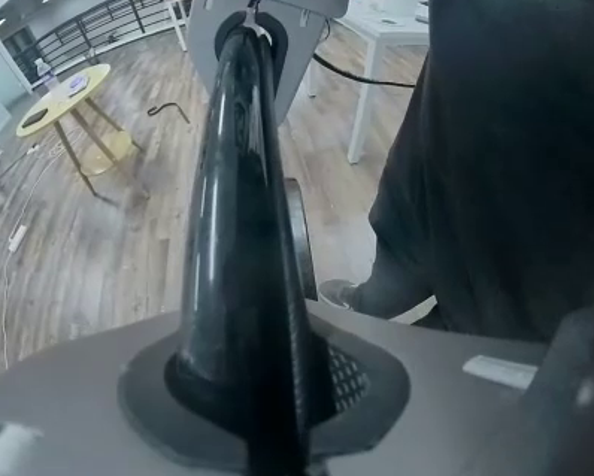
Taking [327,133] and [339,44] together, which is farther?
[339,44]

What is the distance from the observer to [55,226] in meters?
1.07

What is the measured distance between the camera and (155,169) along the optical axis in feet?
4.13

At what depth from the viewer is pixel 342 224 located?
1098 millimetres

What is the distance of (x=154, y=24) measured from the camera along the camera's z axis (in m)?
2.49

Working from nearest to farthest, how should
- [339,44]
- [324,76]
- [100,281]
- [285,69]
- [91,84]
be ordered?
1. [285,69]
2. [91,84]
3. [100,281]
4. [324,76]
5. [339,44]

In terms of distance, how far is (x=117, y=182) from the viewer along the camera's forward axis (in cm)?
121.9

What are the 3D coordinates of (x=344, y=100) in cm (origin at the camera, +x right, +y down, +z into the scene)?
(38.0, -98.9, 146.6)

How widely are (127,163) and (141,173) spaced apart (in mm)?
208

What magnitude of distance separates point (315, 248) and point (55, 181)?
2171 millimetres

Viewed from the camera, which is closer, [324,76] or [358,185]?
[358,185]

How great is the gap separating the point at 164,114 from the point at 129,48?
305.5 centimetres

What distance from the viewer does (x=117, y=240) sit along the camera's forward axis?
1.06 metres

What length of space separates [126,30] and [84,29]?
868 mm

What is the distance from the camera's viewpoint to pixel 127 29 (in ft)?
7.61

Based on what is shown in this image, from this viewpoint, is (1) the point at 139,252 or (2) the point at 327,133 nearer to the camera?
(1) the point at 139,252

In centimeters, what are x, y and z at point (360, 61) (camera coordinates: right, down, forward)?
(66.7, -160.3, 171.0)

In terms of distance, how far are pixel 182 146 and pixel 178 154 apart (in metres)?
0.07

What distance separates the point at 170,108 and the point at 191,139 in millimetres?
570

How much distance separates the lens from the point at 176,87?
166.9 centimetres

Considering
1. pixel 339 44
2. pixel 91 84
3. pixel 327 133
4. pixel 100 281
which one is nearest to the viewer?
pixel 91 84

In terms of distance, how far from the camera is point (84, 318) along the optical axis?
0.87 m

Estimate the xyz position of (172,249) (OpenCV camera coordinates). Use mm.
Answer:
(-633, 82, 1059)
